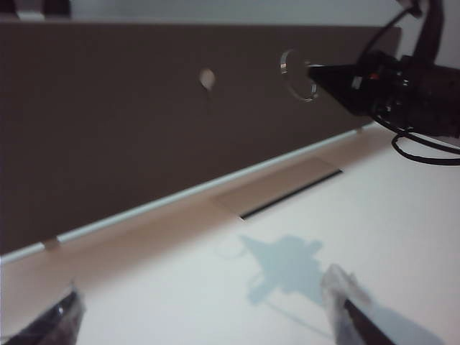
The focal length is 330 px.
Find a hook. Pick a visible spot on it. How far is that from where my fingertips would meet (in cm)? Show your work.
Where the fingertips would meet: at (204, 304), depth ≈ 9.5 cm
Hook: at (207, 78), depth ≈ 61.1 cm
Forward = object depth − fingertip depth = 61.1 − 9.5 = 51.6 cm
Right of the fingertips ≈ -4.5 cm
Down from the fingertips ≈ -21.5 cm
Total distance = √(forward² + right² + down²) = √(51.6² + (-4.5)² + (-21.5)²) = 56.1 cm
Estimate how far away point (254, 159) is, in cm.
80.9
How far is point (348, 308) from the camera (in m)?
0.09
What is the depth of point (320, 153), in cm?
97.2
